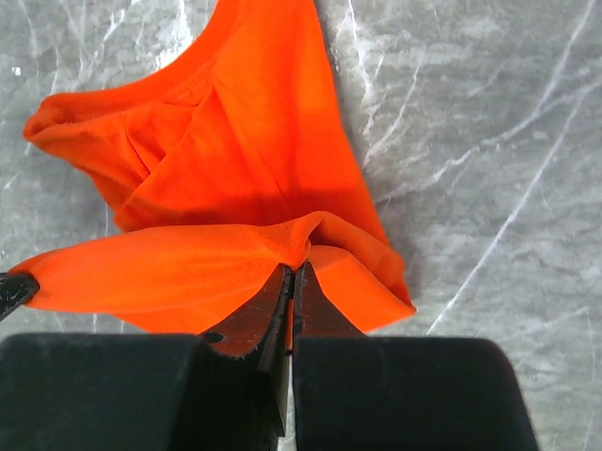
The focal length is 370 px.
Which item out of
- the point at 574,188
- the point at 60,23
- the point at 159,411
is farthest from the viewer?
the point at 60,23

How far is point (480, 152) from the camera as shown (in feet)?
0.793

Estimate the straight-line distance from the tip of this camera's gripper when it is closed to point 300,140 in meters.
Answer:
0.117

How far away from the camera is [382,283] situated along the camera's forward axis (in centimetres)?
26.1

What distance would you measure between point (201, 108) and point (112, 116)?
70mm

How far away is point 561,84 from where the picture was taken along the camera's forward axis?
21.9 cm

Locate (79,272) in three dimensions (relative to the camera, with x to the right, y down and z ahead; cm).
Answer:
(-13.2, 2.8, 21.1)

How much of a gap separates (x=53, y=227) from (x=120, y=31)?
0.188 meters

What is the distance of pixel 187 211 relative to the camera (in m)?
0.279

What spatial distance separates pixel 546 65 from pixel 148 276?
256 mm

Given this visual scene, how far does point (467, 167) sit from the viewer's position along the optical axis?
0.809 feet

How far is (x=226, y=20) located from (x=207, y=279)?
168mm

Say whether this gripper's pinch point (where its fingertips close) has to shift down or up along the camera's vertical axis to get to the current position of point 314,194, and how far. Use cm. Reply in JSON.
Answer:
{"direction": "up", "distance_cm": 3.9}

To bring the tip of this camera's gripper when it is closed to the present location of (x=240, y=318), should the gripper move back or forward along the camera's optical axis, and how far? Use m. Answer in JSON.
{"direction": "back", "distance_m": 0.061}

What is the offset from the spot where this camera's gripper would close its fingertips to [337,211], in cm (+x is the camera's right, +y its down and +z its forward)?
(2.5, -2.7, 10.5)

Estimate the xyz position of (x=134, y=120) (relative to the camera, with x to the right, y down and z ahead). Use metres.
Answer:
(-0.126, -0.075, 0.266)

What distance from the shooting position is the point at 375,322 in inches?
10.81

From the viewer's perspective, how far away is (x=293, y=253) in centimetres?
13.7

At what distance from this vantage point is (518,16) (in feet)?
0.692

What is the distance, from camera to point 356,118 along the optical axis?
249 millimetres

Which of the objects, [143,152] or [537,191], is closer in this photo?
[537,191]

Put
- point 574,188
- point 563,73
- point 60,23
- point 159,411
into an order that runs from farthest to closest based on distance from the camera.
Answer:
point 60,23
point 574,188
point 563,73
point 159,411

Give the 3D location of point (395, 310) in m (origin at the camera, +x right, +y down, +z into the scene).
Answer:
(0.063, 0.063, 0.267)

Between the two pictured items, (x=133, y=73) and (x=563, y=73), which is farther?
(x=133, y=73)

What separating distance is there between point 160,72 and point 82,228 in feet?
0.533

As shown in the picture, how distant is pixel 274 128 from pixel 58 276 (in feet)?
0.517

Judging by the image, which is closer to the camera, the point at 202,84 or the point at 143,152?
the point at 202,84
